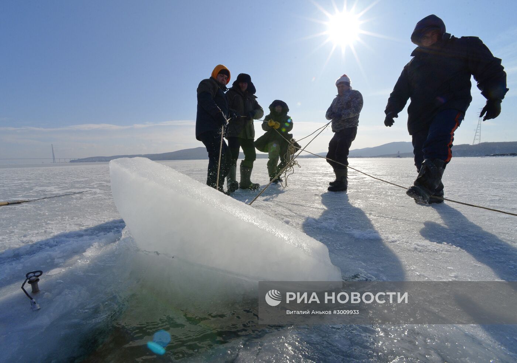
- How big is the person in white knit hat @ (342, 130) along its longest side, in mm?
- 1655 millimeters
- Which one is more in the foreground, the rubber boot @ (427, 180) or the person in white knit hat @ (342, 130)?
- The rubber boot
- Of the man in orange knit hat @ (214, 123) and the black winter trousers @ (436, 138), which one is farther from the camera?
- The man in orange knit hat
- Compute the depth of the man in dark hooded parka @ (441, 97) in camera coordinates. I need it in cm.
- 285.5 centimeters
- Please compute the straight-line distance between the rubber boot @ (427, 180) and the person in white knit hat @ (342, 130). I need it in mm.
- 1766 millimeters
